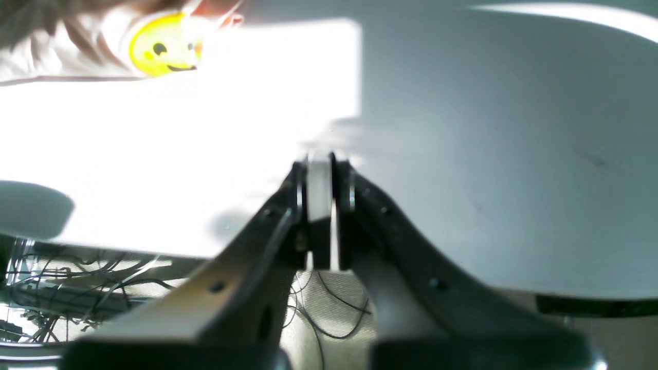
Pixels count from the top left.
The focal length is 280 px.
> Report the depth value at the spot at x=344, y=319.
Close to 817mm.
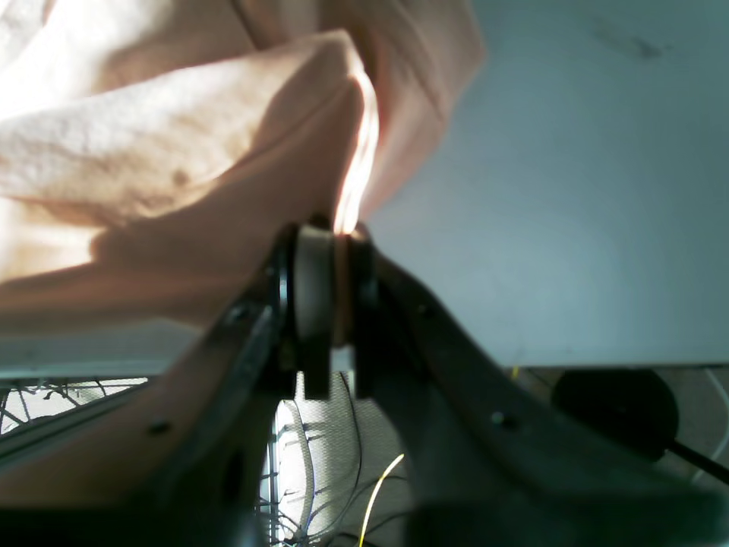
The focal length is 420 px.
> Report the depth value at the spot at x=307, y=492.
Close to 836mm.
